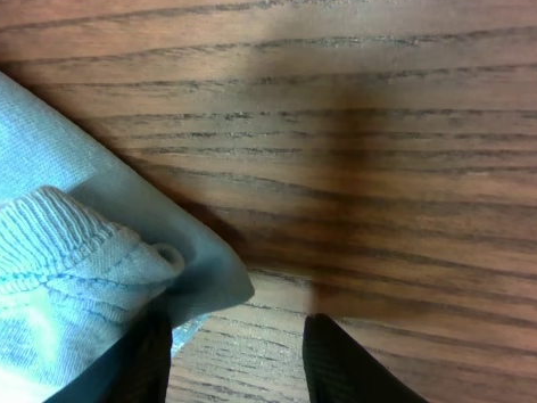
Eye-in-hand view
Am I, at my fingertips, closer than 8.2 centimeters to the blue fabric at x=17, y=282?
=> yes
